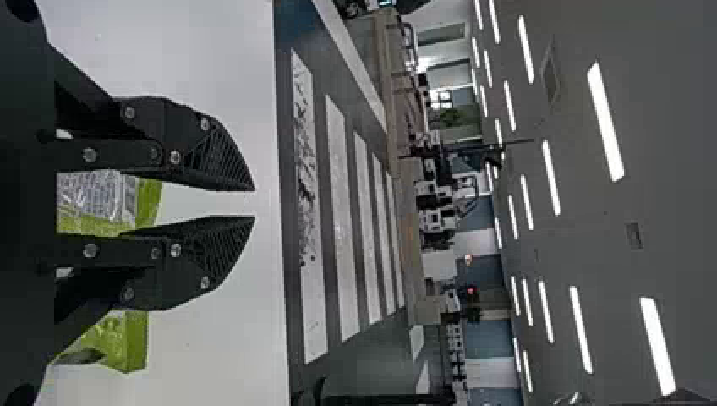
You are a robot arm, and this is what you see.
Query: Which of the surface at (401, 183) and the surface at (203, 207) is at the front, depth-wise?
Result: The surface at (203, 207).
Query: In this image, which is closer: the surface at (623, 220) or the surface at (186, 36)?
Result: The surface at (186, 36).
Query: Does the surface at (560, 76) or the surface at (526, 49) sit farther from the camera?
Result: The surface at (526, 49).
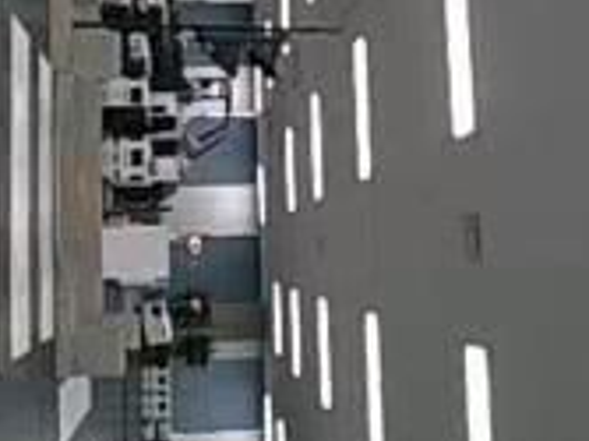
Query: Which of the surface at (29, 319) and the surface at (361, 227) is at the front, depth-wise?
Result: The surface at (29, 319).
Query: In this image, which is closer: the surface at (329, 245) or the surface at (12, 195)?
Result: The surface at (12, 195).
